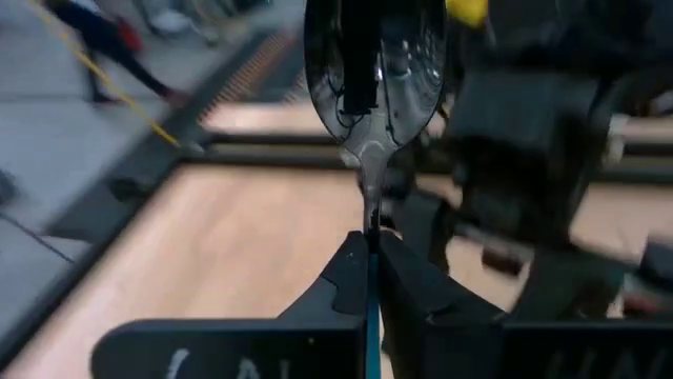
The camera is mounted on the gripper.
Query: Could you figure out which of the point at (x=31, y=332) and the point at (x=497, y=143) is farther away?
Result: The point at (x=31, y=332).
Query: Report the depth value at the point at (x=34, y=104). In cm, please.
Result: 316.4 cm.
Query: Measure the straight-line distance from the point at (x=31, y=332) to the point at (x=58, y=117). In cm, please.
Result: 336.5 cm.
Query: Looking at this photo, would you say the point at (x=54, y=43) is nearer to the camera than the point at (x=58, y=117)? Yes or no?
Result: No.
